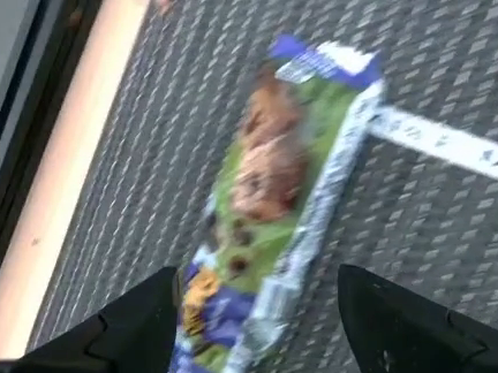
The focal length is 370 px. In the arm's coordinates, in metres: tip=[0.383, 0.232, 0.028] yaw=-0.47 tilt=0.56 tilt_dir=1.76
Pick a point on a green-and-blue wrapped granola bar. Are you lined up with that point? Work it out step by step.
Green-and-blue wrapped granola bar: pixel (276, 213)
Spot straight below the gripper: (267, 272)
Error right in the picture ≈ 0.004 m
Error up in the picture ≈ 0.019 m
Picture right, in the arm's axes = (cos(yaw), sin(yaw)) = (cos(-0.47), sin(-0.47)) = (0.892, -0.453)
Picture up, in the arm's axes = (-sin(yaw), cos(yaw)) = (0.453, 0.892)
Move = error right × picture right + error up × picture up = 0.004 × (0.892, -0.453) + 0.019 × (0.453, 0.892) = (0.012, 0.015) m
Target = tip + move = (0.383, 0.232) + (0.012, 0.015) = (0.395, 0.247) m
Length of the move = √(0.012² + 0.015²) = 0.019 m
Lined up (within 0.02 m)? 0.019 < 0.02, so yes
